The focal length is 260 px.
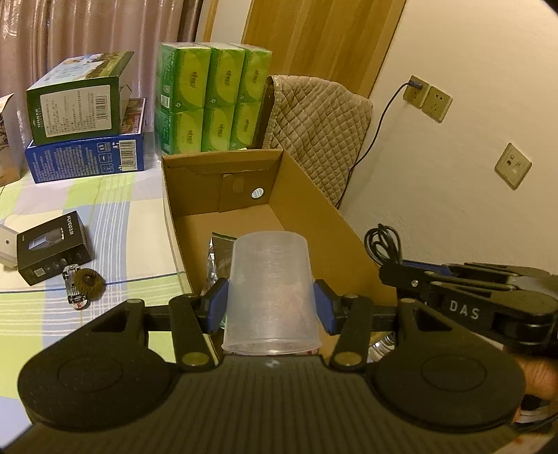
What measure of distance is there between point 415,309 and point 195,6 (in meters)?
1.480

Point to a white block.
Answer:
(7, 244)

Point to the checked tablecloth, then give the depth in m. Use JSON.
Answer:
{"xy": [115, 223], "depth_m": 0.398}

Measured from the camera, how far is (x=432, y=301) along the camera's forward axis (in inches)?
5.20

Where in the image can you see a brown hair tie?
(83, 283)

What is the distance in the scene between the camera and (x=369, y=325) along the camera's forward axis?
76 millimetres

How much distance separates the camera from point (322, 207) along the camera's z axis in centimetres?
37.4

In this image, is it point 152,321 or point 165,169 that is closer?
point 152,321

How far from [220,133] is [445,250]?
0.711 meters

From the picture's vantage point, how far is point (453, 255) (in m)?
0.631

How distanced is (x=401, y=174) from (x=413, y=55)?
0.408 metres

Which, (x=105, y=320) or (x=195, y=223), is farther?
(x=195, y=223)

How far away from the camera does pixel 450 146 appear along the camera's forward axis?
59.4 cm

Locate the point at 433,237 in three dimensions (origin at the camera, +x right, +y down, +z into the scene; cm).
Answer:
(49.9, 4.9, 69.4)

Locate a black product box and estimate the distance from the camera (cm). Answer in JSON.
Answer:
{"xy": [52, 248], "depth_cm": 28.0}

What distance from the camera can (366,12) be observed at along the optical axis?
1.862 ft

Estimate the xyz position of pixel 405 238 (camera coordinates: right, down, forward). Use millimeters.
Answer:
(450, 58, 793)

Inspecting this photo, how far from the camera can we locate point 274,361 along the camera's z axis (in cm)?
6.0

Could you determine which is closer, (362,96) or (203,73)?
(203,73)

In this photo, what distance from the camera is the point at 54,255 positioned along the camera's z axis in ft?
0.906

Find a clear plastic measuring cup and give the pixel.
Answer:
(270, 293)

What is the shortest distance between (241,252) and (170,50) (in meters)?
0.437

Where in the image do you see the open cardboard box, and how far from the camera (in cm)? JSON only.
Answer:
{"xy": [314, 206], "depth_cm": 39.2}
